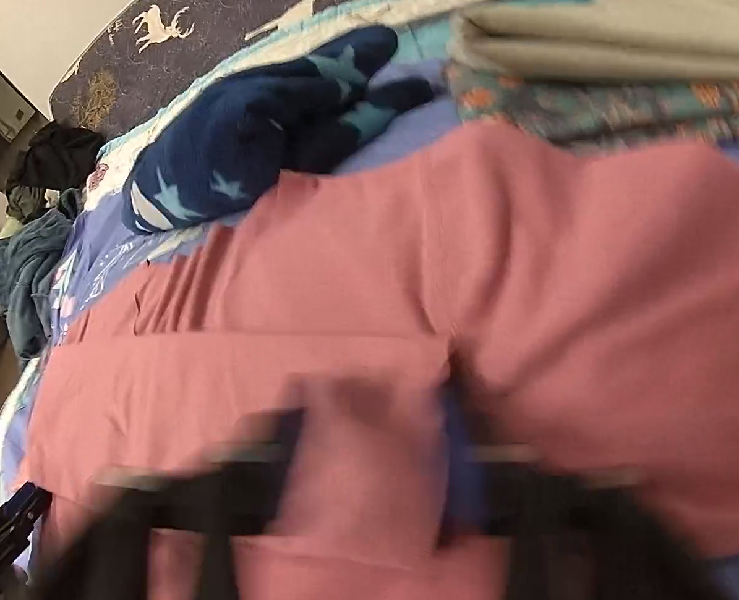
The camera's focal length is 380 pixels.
range to the spot at pixel [328, 550] ... 9.8 centimeters
the spot at pixel [240, 23] compared to the spot at pixel [313, 495], nearer ... The spot at pixel [313, 495]
front-most of the spot at pixel [527, 319], the spot at pixel [107, 281] ... The spot at pixel [527, 319]
sensor-to-spot at pixel [58, 354] distance ... 29.1 centimeters
